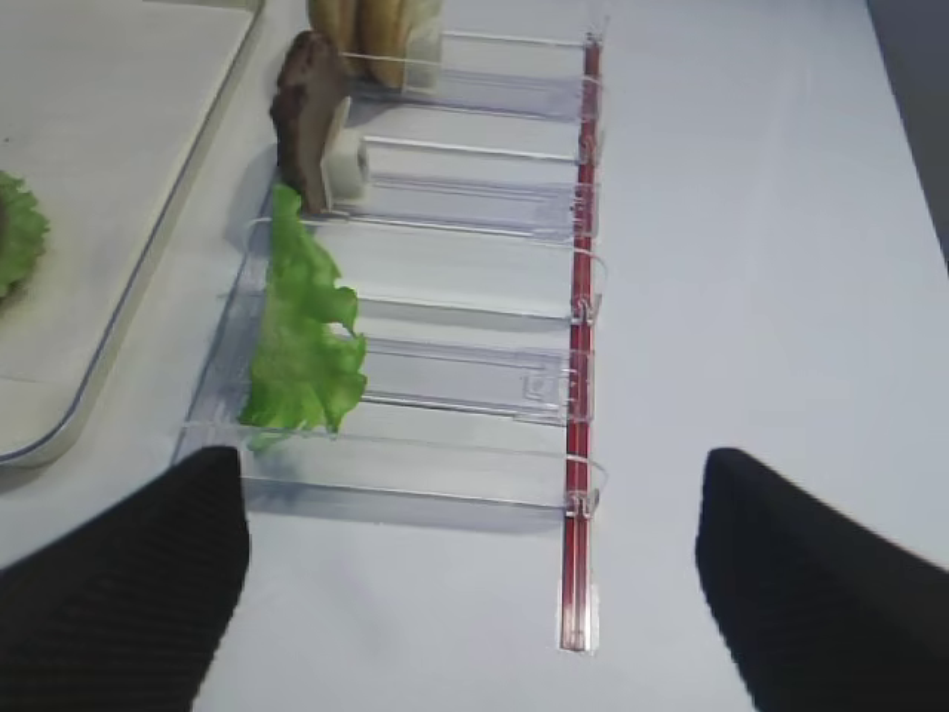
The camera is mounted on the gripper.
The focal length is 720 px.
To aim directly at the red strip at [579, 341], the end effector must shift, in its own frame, down.
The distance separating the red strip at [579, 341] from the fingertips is 26.1 centimeters.
